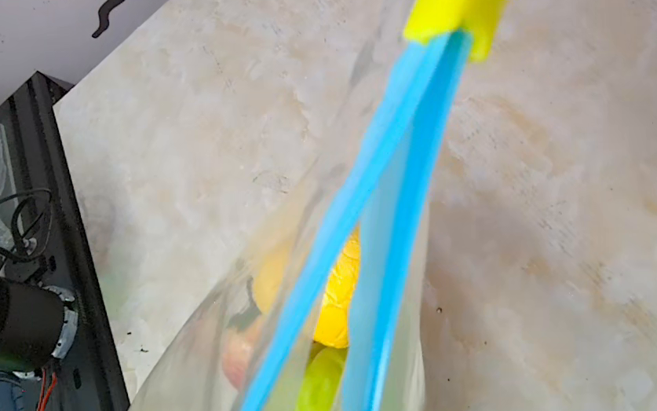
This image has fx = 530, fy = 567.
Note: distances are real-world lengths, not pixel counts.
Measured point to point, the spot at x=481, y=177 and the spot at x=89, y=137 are 397 mm apart.
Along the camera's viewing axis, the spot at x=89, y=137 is 543 mm out.
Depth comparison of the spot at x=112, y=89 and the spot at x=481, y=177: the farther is the spot at x=112, y=89.
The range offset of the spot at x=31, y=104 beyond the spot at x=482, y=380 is 298 mm.
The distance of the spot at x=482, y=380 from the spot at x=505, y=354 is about 20 mm.
